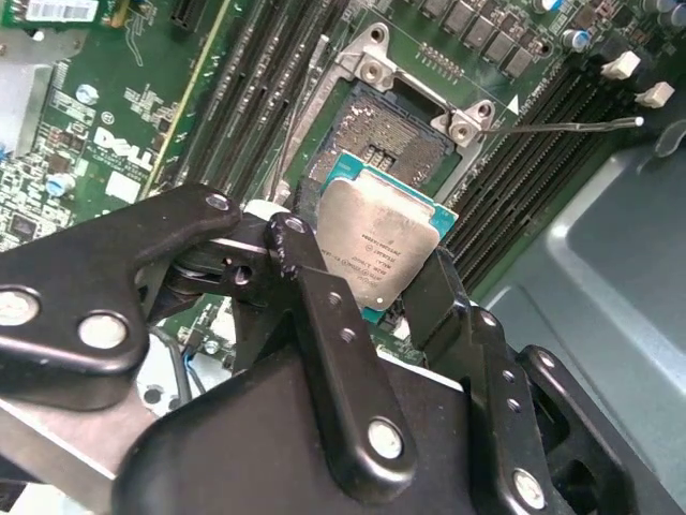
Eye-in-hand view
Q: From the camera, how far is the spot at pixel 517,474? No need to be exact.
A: roughly 68 millimetres
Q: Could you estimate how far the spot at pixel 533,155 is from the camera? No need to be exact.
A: roughly 193 millimetres
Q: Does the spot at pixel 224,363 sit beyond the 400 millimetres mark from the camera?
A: no
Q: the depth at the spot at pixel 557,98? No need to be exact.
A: roughly 183 millimetres
